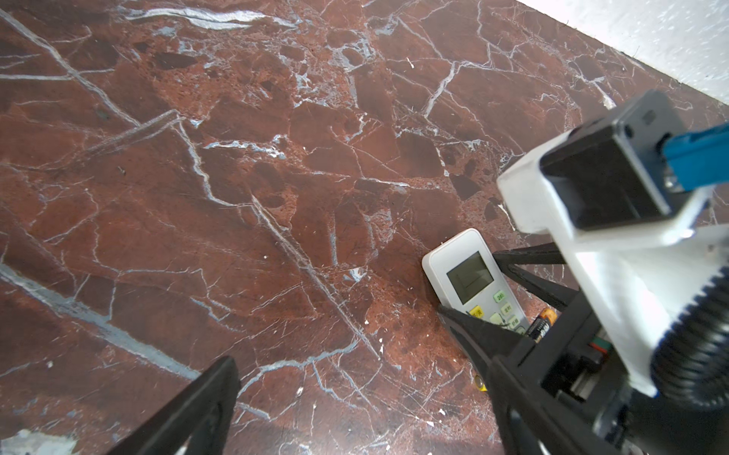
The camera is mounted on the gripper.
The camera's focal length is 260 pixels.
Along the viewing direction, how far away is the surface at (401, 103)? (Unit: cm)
Roughly 24.0 cm from the viewpoint.
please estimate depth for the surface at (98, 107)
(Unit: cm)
It's 17.2 cm away.
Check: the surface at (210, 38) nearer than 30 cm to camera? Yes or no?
Yes
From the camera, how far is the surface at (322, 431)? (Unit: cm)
Somewhere near 16.1 cm.
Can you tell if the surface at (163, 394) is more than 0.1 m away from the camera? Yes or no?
Yes
